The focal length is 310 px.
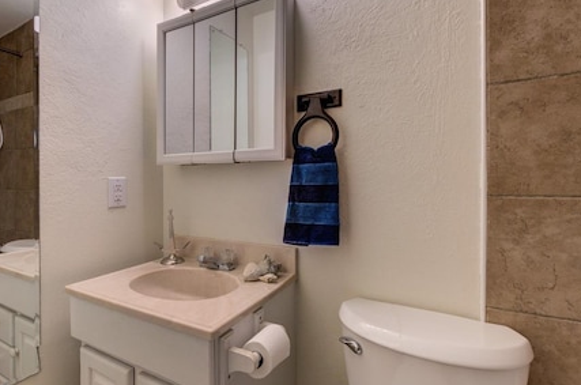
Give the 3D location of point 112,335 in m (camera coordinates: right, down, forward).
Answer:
(-0.56, 0.44, 0.94)

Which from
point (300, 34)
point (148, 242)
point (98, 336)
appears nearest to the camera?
point (98, 336)

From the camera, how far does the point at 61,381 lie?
1.12 meters

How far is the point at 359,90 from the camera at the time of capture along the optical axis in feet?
3.55

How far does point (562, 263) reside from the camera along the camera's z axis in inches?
34.6

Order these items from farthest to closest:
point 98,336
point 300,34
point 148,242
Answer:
point 148,242 > point 300,34 > point 98,336

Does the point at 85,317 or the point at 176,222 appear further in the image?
the point at 176,222

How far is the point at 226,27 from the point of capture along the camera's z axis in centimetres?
121

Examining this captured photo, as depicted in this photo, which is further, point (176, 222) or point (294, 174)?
point (176, 222)

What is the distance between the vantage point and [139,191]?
4.52 ft

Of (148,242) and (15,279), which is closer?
(15,279)

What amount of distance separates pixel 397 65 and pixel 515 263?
66cm

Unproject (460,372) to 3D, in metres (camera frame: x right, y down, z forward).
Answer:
(0.38, 0.41, 0.78)

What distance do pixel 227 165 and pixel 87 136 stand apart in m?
0.57

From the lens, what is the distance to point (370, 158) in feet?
3.54

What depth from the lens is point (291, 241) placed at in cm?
110

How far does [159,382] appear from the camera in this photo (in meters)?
0.89

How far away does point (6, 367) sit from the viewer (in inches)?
37.7

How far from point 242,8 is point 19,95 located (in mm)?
855

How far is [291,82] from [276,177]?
1.20ft

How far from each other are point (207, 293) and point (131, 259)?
426 millimetres

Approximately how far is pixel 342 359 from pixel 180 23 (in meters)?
1.49

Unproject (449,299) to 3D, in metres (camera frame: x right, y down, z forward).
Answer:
(0.47, 0.32, 1.00)
